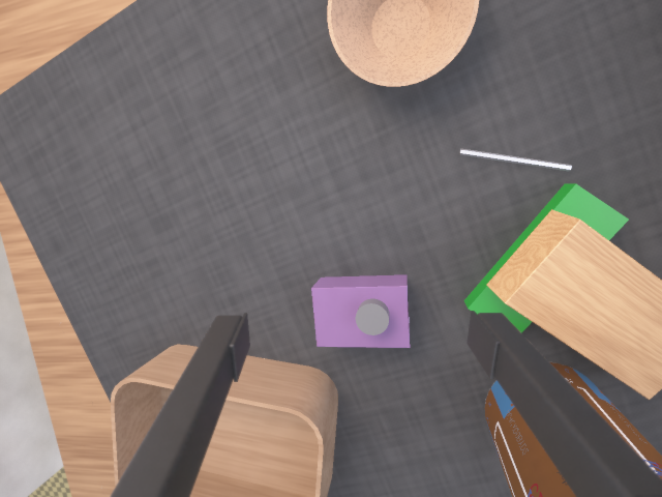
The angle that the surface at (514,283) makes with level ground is 77 degrees.
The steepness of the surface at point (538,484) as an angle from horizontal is 90 degrees.
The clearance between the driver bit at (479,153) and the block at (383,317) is 8.6 cm.
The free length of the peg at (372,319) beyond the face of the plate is 0.9 cm.
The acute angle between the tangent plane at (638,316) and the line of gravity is 78 degrees.
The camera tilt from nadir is 16 degrees.
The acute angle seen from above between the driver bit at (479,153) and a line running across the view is 10 degrees.
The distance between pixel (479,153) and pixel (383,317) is 11.8 cm.
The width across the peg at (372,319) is 2.1 cm.
